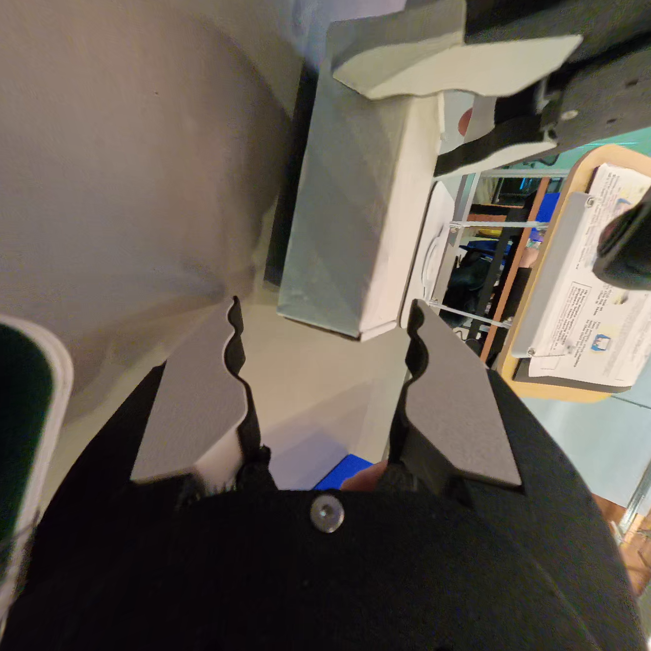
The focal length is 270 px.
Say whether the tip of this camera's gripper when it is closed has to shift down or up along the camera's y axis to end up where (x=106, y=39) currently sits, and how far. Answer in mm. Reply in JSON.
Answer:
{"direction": "up", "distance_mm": 75}

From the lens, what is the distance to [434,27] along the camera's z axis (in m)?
0.100

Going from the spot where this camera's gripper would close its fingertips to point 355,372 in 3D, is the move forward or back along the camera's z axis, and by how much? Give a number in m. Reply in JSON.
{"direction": "forward", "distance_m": 0.191}

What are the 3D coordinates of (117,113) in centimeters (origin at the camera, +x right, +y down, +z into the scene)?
(-7.0, -7.2, 9.3)

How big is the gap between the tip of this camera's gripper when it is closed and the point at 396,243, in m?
0.056

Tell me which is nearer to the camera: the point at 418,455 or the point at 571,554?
the point at 571,554

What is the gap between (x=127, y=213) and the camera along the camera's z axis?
0.337 ft

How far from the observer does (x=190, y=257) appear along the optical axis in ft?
0.418

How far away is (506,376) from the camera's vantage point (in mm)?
394

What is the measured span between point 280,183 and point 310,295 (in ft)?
0.224

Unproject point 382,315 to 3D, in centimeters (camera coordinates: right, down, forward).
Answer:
(3.8, -0.6, 17.9)

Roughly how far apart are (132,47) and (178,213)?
5.1cm

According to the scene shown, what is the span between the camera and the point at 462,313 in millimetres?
458

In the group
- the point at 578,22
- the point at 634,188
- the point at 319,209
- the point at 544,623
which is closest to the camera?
the point at 544,623

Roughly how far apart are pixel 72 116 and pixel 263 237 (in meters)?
0.087

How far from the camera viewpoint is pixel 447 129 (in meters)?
0.378

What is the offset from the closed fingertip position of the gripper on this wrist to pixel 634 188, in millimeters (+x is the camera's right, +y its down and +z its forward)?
(393, -160, 195)

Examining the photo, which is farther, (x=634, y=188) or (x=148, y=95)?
(x=634, y=188)

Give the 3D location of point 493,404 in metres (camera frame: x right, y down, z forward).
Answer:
(0.047, 0.022, 0.076)

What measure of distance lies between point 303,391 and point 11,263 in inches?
7.74

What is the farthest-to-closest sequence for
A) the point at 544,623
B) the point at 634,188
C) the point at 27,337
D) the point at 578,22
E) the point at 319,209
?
the point at 634,188 > the point at 319,209 > the point at 578,22 > the point at 27,337 > the point at 544,623

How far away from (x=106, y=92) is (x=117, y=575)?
0.426 ft

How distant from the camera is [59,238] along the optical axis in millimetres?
89

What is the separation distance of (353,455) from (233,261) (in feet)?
1.176

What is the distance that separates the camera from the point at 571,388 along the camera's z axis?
425 mm

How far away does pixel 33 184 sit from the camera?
3.21 inches

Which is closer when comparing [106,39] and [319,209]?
[106,39]
